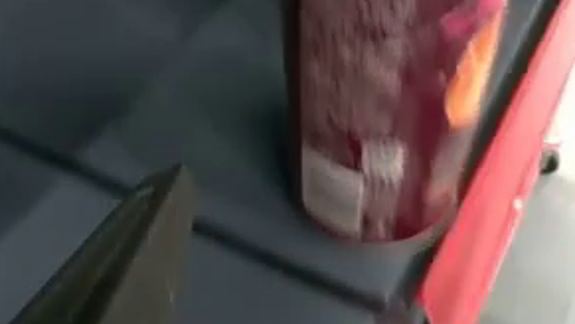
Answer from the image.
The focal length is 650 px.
The can at (392, 50) and the spot at pixel (101, 127): which is further from the camera?
=> spot at pixel (101, 127)
Determine whether the spot at pixel (319, 46) is located at a distance greater than 36 centimeters from the camera.
=> No
Relative to the camera, is the spot at pixel (325, 115) nearer than the spot at pixel (34, 247)?
=> Yes
Check whether the distance from the camera to the spot at pixel (261, 38) is below 50 centimeters.
=> Yes
Is the spot at pixel (259, 204) nearer the camera than the spot at pixel (494, 70) is?
=> Yes
Estimate the true distance between the can at (392, 50) and the spot at pixel (101, 127). I need it in centimetres. Round it. Number only.
=> 15
Between the spot at pixel (34, 247) and the spot at pixel (259, 204), what's the distance, in centimetres? Round it. Number only.
=> 8
